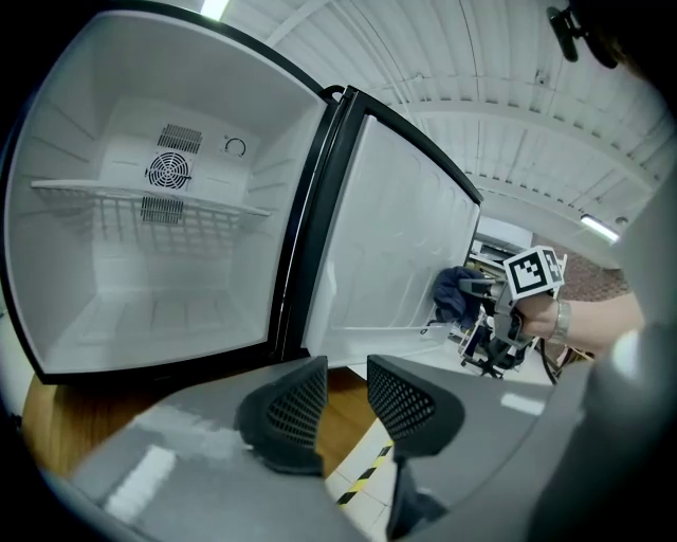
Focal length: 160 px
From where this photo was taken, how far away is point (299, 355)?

261 millimeters

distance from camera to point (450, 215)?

300 millimeters

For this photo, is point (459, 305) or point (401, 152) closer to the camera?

point (401, 152)

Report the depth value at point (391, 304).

307 millimeters

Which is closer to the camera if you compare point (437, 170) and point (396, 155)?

point (396, 155)

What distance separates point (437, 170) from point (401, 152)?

95 millimeters

